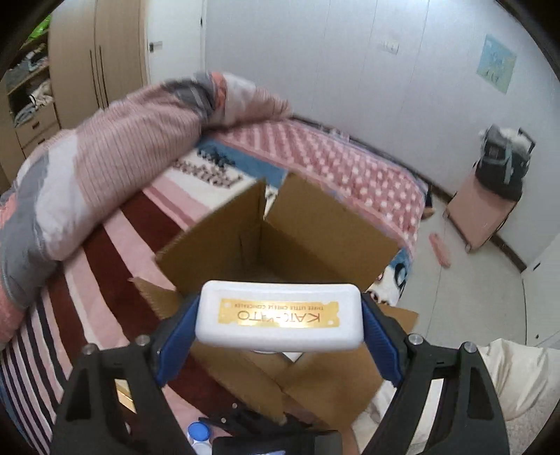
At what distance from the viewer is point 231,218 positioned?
0.676ft

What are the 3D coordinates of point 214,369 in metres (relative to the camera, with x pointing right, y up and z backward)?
(-0.044, -0.091, -0.123)

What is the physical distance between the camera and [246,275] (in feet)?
1.10

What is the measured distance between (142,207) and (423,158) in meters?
1.94

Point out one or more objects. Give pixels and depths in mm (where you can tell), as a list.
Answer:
- bag [500, 166]
- open cardboard box [315, 224]: 236 mm
- gold label [280, 315]: 95 mm

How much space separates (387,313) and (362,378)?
0.07 m

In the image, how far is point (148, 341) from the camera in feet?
0.22

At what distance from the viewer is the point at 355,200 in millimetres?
490

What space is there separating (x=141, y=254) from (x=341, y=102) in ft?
6.22

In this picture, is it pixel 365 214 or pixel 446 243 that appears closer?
pixel 365 214

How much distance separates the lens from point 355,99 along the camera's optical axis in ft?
4.82

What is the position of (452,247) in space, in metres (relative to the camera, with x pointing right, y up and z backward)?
(1.228, -0.076, -1.162)

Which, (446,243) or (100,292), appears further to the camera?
(446,243)

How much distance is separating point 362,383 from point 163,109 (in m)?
0.69

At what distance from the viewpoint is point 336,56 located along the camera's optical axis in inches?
50.37

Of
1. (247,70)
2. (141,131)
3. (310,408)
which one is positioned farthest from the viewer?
(247,70)

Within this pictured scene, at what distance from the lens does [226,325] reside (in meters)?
0.09

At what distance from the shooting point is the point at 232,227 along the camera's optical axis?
21.8 cm
